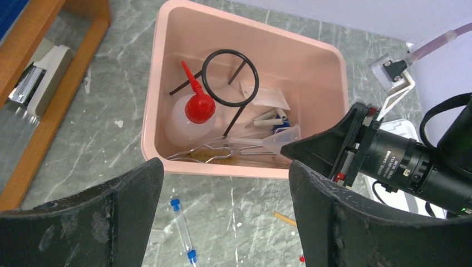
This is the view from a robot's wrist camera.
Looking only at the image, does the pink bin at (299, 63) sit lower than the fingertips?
No.
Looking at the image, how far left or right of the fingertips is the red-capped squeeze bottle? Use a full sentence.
For the fingers to line up with the red-capped squeeze bottle, the hand should shift 50 millimeters left.
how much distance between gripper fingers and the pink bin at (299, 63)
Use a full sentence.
The distance from the fingertips to the pink bin is 324 millimeters.
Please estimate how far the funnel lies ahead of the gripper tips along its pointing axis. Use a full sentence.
Along the tool axis, the funnel sits beyond the tool tip by 178 millimeters.
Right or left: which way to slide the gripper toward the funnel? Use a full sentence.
The funnel is positioned to the gripper's right.
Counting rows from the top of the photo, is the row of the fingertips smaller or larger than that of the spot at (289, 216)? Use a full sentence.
The row number is smaller for the fingertips.
